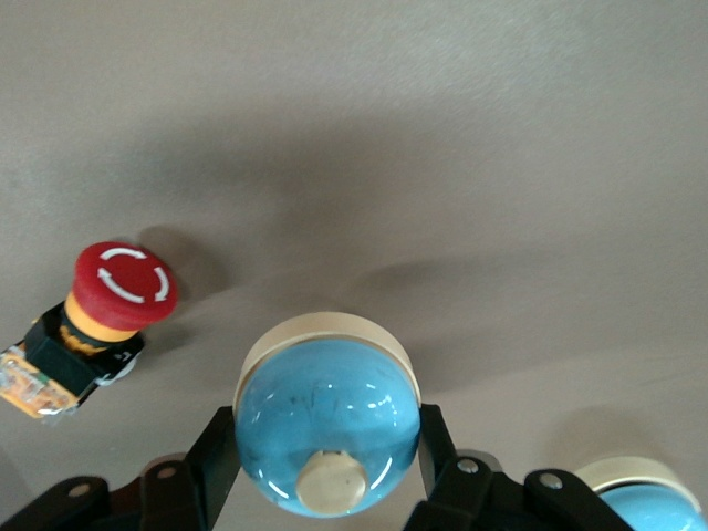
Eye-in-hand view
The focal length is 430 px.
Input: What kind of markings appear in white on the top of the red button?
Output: Arrows
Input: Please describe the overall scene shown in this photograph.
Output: A red push button with a yellow collar and a black and clear base lies on a plain greyish surface. Near the bottom edge are two glossy blue rounded objects with cream-coloured rims, one of them only partly in view, along with dark mechanical parts fitted with screws. Soft shadows fall across the surface.
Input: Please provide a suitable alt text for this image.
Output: A red push button lies on a grey surface near two shiny blue domes with cream rims and black mechanical parts.
Input: Where along the depth axis is pixel [524, 312], counting from the camera? Measure in centimeters. Digits only.
Output: 18.2
Input: what depth is pixel [395, 418] at
Measure in centimeters. Digits only.
Output: 12.3
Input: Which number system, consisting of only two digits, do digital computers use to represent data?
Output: The binary system
Input: Straight-line distance, pixel [395, 418] to the blue bell at [328, 425]? Measure in centimeters. Digits only.
Output: 2.1
Input: Pixel [170, 31] or the blue bell at [328, 425], which one's closer?
Output: blue bell at [328, 425]
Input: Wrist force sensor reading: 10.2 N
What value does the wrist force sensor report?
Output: The wrist force sensor reports 10.2 N.
